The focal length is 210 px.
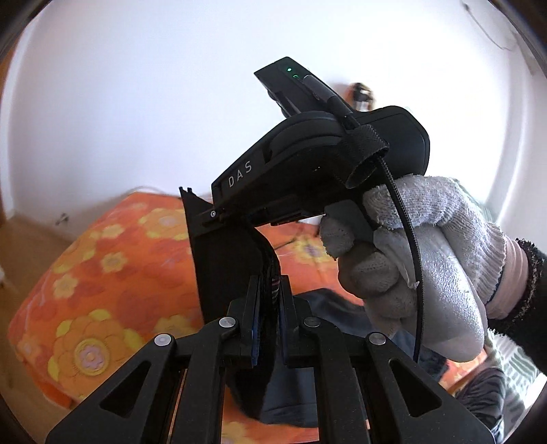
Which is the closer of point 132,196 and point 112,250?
point 112,250

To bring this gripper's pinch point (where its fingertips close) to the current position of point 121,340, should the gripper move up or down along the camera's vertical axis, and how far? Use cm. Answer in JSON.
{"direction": "down", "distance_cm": 12.7}

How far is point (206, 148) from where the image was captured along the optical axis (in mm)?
601

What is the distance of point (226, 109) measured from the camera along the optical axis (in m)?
0.545

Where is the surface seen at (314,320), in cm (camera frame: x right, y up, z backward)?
(1.9, -3.9, -8.1)

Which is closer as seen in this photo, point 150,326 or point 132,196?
point 150,326

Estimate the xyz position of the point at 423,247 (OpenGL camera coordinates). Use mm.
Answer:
(76, -11, -83)

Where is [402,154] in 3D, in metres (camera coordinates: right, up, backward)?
(0.057, 0.030, -0.073)

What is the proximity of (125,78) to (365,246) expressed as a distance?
800 millimetres

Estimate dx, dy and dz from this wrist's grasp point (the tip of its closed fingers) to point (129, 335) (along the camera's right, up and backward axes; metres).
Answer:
(-0.201, -0.123, -0.092)

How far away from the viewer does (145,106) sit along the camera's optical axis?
507 millimetres

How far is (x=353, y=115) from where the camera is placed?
0.266 feet

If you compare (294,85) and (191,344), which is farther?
(294,85)

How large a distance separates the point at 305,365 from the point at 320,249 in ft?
1.784

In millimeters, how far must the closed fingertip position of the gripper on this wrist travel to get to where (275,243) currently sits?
428

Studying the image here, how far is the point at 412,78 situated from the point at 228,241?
816 mm

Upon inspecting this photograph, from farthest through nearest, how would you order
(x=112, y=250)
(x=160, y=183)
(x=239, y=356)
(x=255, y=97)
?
1. (x=160, y=183)
2. (x=255, y=97)
3. (x=112, y=250)
4. (x=239, y=356)

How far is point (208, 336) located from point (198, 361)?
0.044ft

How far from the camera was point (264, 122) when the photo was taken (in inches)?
22.58

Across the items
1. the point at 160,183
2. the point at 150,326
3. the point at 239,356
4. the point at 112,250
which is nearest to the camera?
the point at 239,356

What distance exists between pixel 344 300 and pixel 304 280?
0.329 ft

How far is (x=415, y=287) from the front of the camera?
81 millimetres

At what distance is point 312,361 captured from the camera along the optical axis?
0.217ft

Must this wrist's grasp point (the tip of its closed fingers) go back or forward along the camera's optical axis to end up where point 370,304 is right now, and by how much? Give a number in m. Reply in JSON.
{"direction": "back", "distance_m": 0.032}

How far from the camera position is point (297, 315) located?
0.088 m

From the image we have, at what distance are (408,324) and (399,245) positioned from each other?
0.148 ft

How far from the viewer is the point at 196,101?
523 millimetres
